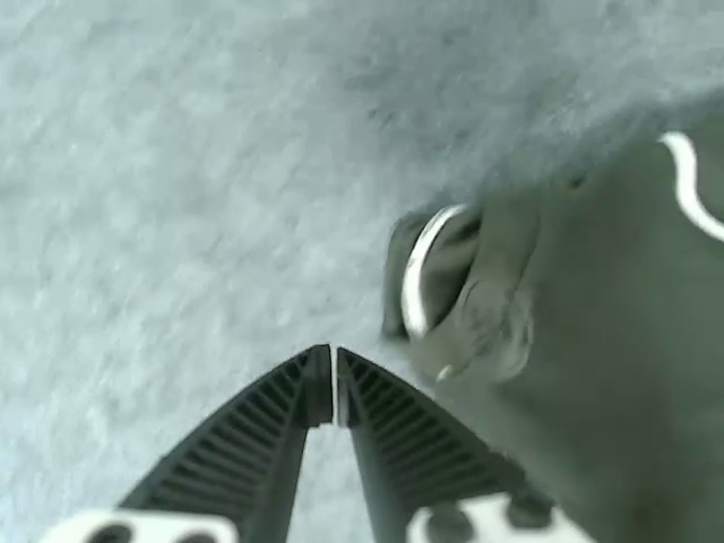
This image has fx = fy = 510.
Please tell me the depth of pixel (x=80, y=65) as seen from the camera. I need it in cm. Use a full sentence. The depth of pixel (x=80, y=65) is 18.7 centimetres.
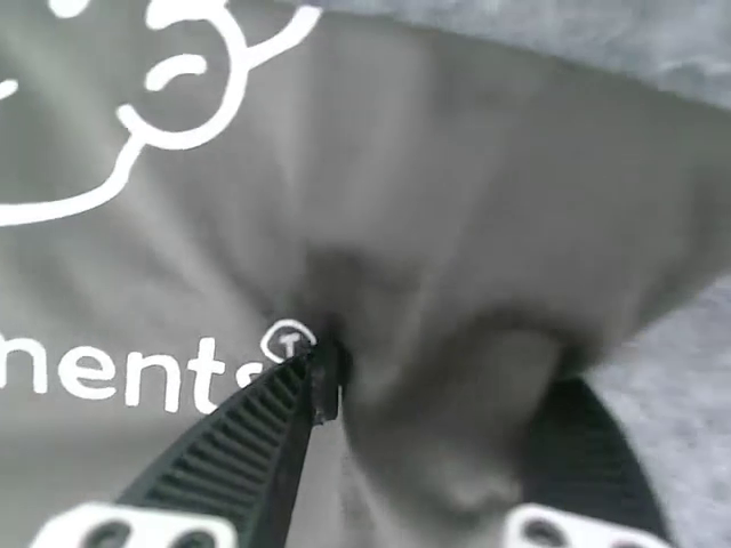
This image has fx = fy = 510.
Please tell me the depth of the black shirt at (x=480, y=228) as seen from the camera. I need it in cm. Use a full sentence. The depth of the black shirt at (x=480, y=228) is 11.0 centimetres.
